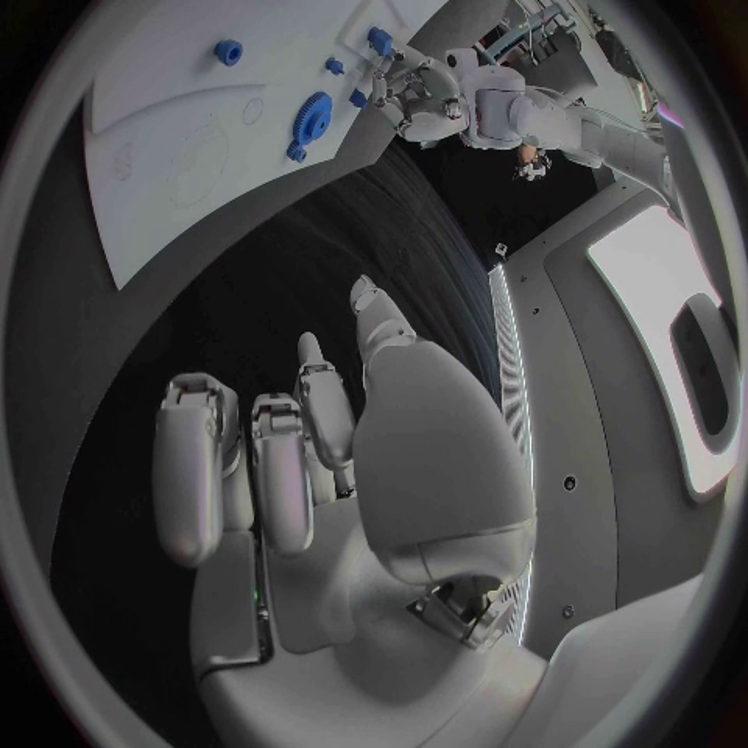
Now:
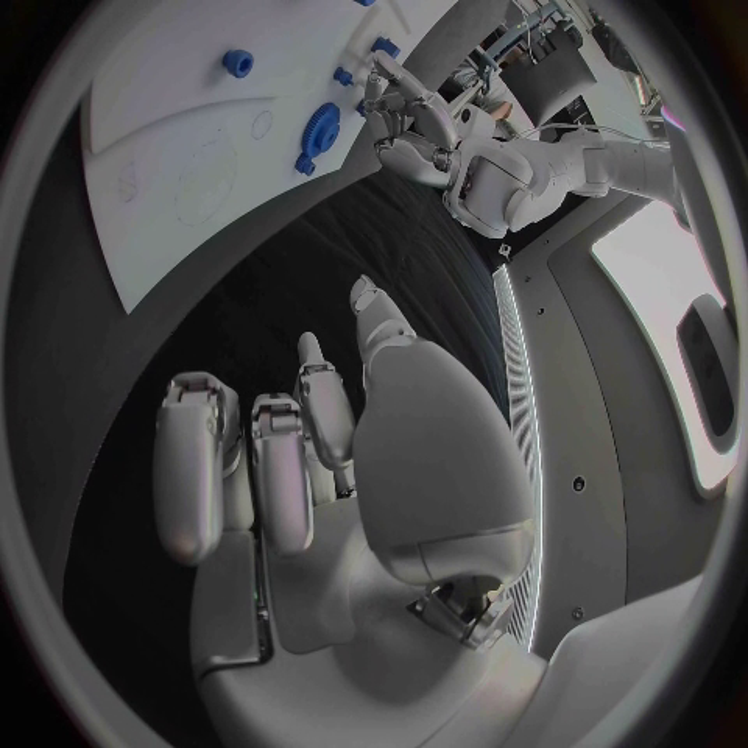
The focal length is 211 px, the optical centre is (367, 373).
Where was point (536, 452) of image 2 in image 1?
[529, 452]
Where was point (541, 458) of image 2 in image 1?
[533, 458]
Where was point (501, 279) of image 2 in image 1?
[496, 278]
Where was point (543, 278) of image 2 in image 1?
[539, 278]
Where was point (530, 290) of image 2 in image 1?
[526, 290]
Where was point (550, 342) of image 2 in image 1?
[545, 342]
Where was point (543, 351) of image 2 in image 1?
[537, 351]
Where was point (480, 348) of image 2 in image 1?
[474, 345]
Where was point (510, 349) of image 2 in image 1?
[504, 347]
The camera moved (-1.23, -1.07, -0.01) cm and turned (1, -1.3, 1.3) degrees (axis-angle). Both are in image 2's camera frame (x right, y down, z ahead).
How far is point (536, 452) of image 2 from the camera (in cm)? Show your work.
Same point in image 1: (529, 452)
Lens distortion: too large to triangulate
Depth by eye: about 112.2 cm
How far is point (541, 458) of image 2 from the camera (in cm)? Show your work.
Same point in image 1: (533, 458)
Lens distortion: too large to triangulate
Depth by eye: about 108.5 cm
